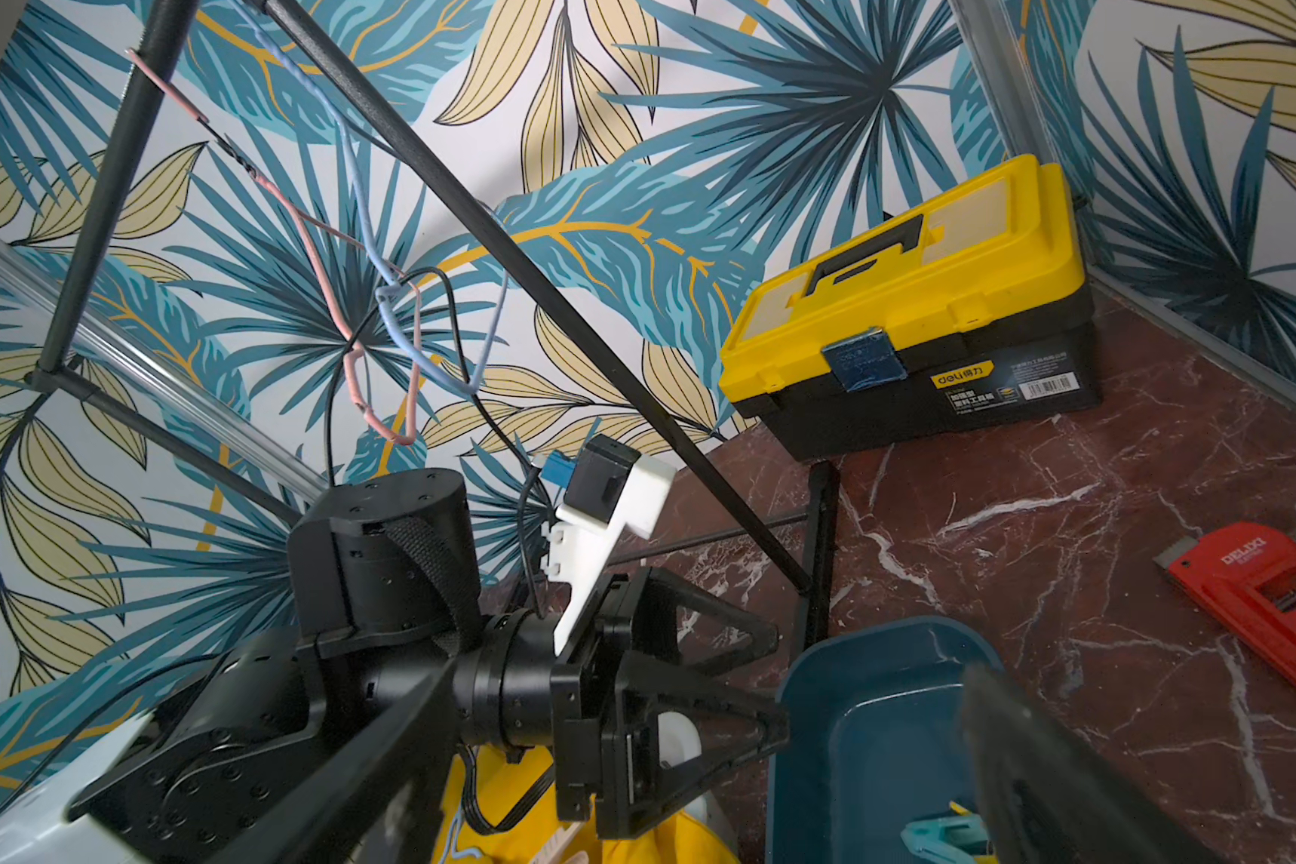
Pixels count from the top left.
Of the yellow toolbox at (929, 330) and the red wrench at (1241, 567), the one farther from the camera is the yellow toolbox.
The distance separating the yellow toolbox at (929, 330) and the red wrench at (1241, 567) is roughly 24 centimetres.
